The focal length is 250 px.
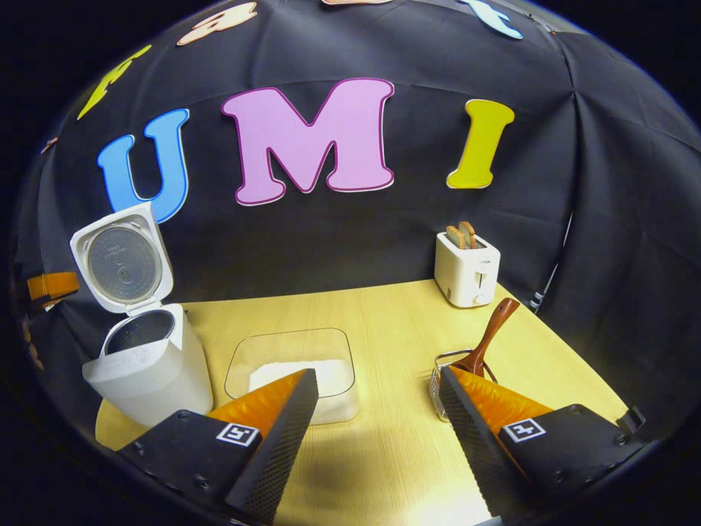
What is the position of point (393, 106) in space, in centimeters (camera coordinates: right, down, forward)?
(8.4, -38.3, 42.6)

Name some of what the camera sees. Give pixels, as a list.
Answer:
- chopstick holder (440,381)

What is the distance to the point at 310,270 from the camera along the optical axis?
672mm

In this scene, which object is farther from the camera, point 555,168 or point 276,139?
point 555,168

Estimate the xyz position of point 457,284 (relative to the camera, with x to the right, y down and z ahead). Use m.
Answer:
(0.265, 0.061, 0.566)

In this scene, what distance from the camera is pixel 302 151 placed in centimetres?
45.7

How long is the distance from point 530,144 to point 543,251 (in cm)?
39.3

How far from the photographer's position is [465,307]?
0.589 meters

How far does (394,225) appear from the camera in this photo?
619 millimetres

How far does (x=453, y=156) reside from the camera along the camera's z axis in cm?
51.5

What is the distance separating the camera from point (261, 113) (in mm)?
387

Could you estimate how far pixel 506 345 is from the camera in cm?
42.8

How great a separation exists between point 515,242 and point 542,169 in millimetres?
282

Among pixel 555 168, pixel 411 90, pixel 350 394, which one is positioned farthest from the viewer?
pixel 555 168

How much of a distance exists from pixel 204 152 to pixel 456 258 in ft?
2.114

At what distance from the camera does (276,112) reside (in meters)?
0.393

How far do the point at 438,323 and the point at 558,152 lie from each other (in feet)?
2.282

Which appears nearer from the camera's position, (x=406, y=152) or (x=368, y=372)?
(x=368, y=372)
